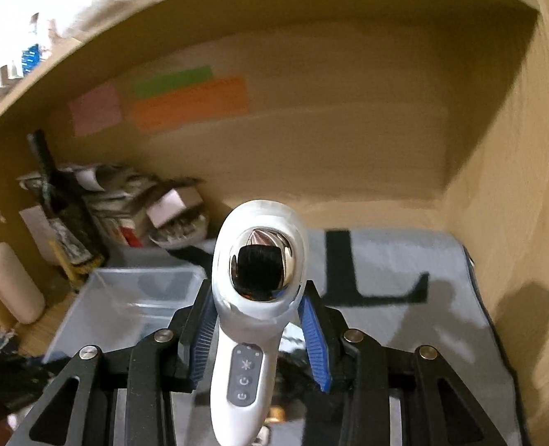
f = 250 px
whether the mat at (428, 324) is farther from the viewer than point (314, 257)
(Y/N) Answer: N
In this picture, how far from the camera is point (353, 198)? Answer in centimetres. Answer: 44.6
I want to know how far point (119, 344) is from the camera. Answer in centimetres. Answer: 26.0
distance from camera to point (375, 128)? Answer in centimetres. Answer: 37.6
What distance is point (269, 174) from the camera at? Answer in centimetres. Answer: 43.3
